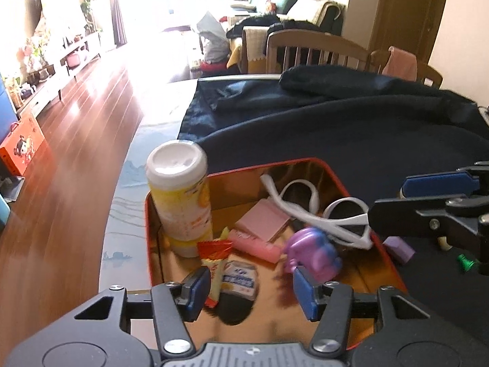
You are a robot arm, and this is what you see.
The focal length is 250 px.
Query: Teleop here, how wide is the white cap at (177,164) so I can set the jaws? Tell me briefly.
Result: The white cap at (177,164): about 44mm.
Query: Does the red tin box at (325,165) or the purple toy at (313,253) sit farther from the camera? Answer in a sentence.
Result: The red tin box is further away.
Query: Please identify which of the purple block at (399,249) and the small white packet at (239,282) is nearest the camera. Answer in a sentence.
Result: The small white packet is closer to the camera.
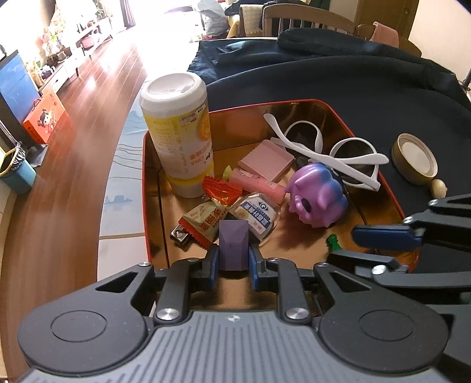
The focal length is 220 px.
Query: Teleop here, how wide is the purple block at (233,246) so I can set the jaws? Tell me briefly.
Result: The purple block at (233,246): about 20mm.
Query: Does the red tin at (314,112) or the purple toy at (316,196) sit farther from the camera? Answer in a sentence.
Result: The red tin is further away.
